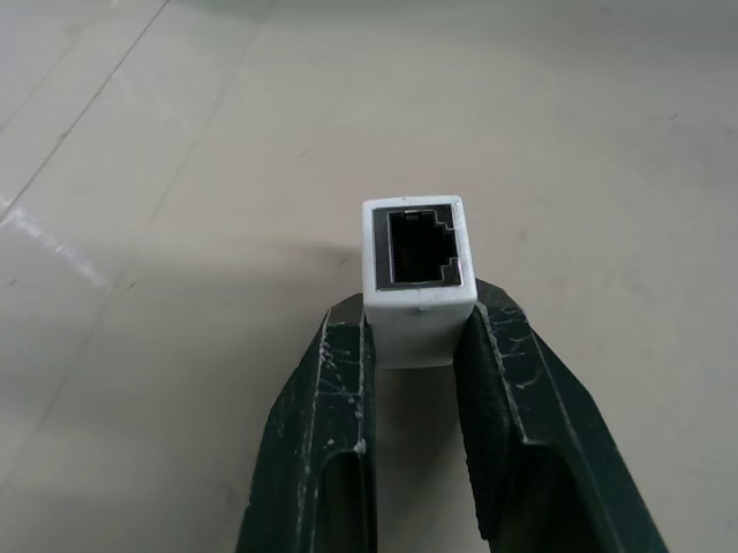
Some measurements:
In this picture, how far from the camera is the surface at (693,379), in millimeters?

It's 96 millimeters away.

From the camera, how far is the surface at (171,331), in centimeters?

I'd estimate 11.0 centimeters.

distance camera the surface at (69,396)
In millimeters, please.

Around 103 millimeters.

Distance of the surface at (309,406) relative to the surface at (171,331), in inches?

Looks like 2.4 inches.

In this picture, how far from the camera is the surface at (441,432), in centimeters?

That's 8.9 centimeters.

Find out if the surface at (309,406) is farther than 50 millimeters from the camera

Yes

